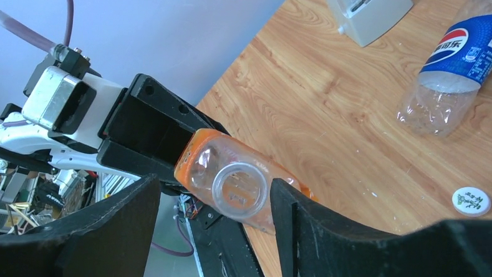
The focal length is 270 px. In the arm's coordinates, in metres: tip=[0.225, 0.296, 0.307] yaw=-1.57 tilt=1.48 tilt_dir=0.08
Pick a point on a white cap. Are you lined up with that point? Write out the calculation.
White cap: at (471, 199)
Going straight down, the gripper lands at: (250, 197)
Error right in the picture ≈ 0.106 m
Error up in the picture ≈ 0.041 m
Picture right, in the arm's axes = (cos(yaw), sin(yaw)) = (cos(-1.57), sin(-1.57)) = (0.001, -1.000)
Picture up, in the arm's axes = (-sin(yaw), cos(yaw)) = (1.000, 0.001)
Move = error right × picture right + error up × picture up = 0.106 × (0.001, -1.000) + 0.041 × (1.000, 0.001) = (0.041, -0.106) m
Goal = tip + move = (0.225, 0.296) + (0.041, -0.106) = (0.266, 0.190) m
Length of the move = √(0.041² + (-0.106)²) = 0.114 m
Lined up (within 0.02 m)? 0.114 ≥ 0.02, so no
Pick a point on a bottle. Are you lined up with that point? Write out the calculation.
Bottle: at (439, 97)
Going straight down, the gripper lands at: (250, 197)
Error right in the picture ≈ 0.124 m
Error up in the picture ≈ 0.149 m
Picture right, in the arm's axes = (cos(yaw), sin(yaw)) = (cos(-1.57), sin(-1.57)) = (0.001, -1.000)
Picture up, in the arm's axes = (-sin(yaw), cos(yaw)) = (1.000, 0.001)
Move = error right × picture right + error up × picture up = 0.124 × (0.001, -1.000) + 0.149 × (1.000, 0.001) = (0.149, -0.124) m
Goal = tip + move = (0.225, 0.296) + (0.149, -0.124) = (0.374, 0.172) m
Length of the move = √(0.149² + (-0.124)²) = 0.194 m
Lined up (within 0.02 m)? 0.194 ≥ 0.02, so no
